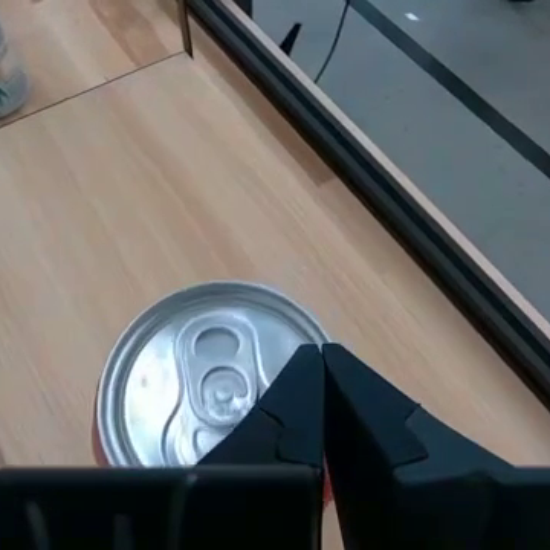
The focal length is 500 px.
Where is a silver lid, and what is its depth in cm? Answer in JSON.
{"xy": [202, 352], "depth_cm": 12.2}
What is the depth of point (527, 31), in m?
1.766
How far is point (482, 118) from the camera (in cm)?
156.6
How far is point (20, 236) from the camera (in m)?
0.268
